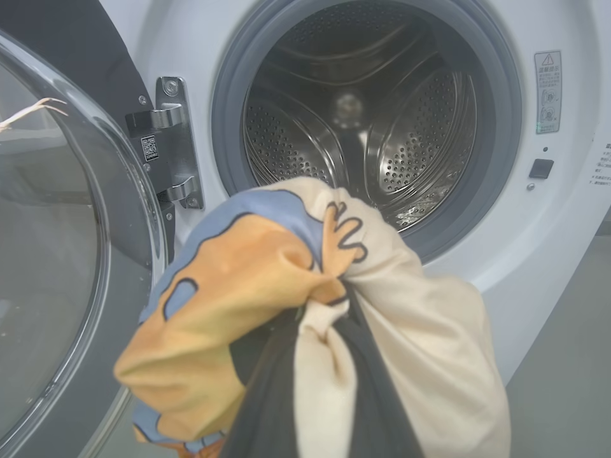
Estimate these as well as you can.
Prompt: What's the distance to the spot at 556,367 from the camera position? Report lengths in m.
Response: approximately 0.615 meters

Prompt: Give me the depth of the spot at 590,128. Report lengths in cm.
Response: approximately 28.6 centimeters

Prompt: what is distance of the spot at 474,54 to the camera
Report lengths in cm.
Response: approximately 27.6 centimeters

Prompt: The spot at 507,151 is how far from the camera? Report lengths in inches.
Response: approximately 12.4 inches

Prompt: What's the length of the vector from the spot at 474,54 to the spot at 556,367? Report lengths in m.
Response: approximately 0.682 meters

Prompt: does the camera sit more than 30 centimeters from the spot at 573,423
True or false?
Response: true

